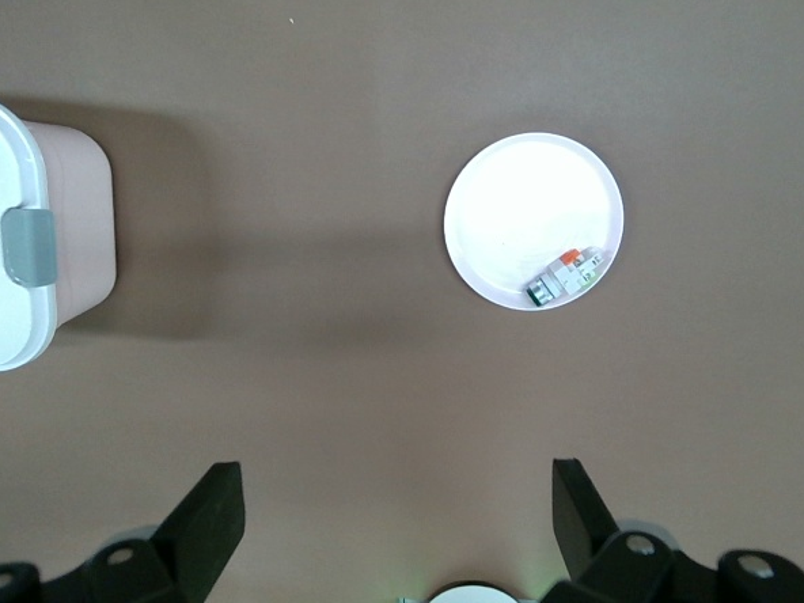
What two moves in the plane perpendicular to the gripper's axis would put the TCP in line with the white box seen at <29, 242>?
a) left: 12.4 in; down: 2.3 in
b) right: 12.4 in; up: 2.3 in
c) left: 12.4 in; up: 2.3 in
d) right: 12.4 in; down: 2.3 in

c

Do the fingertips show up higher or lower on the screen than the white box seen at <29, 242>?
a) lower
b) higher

a

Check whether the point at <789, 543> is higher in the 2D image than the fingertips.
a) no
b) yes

a

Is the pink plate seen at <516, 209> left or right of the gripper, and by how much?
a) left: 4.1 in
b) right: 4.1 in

b

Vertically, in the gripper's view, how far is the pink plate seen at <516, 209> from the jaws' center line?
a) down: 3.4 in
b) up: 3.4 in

b

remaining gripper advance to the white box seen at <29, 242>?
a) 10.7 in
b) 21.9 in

a

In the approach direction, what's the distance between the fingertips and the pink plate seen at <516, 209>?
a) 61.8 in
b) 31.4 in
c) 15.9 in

c

